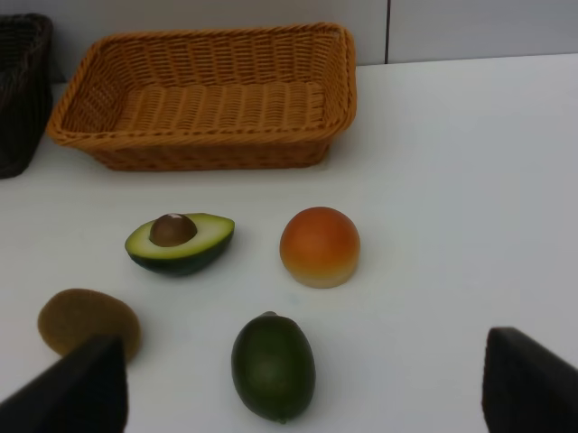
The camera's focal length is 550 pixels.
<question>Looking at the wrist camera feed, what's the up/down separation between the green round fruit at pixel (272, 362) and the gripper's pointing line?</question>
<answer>14.8 cm down.</answer>
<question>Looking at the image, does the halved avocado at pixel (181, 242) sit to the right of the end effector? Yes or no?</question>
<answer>No.</answer>
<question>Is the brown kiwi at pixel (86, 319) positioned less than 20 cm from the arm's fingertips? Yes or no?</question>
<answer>No.</answer>
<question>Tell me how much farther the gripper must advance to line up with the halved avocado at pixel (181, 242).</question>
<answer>31.0 cm.</answer>
